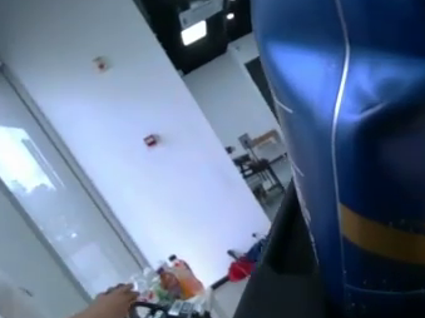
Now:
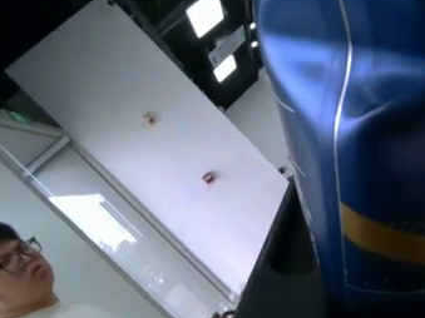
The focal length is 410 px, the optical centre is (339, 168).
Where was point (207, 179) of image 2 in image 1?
[148, 142]
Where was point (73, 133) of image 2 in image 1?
[7, 58]
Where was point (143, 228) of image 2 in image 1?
[66, 177]
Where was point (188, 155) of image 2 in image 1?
[133, 112]
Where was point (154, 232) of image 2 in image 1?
[77, 184]
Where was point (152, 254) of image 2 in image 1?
[69, 208]
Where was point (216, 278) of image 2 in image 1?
[136, 248]
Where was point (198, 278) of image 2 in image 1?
[115, 243]
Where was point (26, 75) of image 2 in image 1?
out of view
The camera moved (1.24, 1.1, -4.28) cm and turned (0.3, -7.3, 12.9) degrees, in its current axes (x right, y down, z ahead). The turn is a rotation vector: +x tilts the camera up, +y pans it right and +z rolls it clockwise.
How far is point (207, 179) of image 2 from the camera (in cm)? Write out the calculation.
Same point in image 1: (148, 142)
Lens distortion: small
Without the rotation = (148, 142) rotated by (-0.3, 7.3, -12.9) degrees = (207, 181)
Parallax in y = 181 - 179 = 2 px, too small to triangulate
Estimated depth: about 370.1 cm
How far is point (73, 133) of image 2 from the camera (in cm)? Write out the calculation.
Same point in image 1: (7, 58)
Lens distortion: small
Without the rotation = (7, 58) rotated by (-0.3, 7.3, -12.9) degrees = (72, 134)
Parallax in x = 72 - 73 = -1 px, too small to triangulate
Estimated depth: about 353.0 cm
